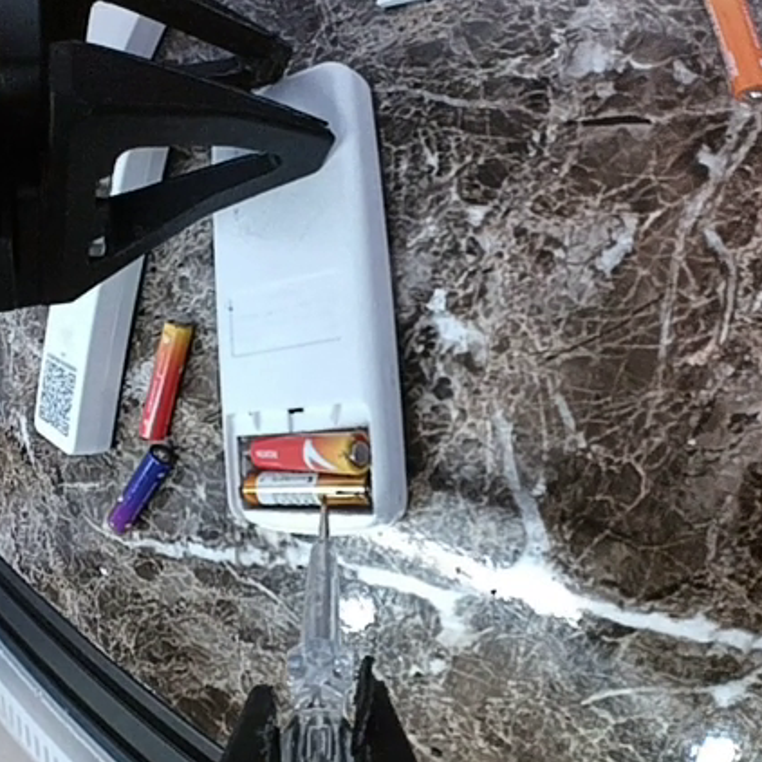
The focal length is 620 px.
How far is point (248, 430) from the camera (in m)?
0.17
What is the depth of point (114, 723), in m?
0.25
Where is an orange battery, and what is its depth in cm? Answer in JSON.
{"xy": [316, 452], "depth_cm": 15.9}
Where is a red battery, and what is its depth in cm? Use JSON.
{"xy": [176, 334], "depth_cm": 20.7}
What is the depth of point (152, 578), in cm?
23.0
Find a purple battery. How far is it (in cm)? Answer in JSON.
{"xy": [156, 466], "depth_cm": 21.6}
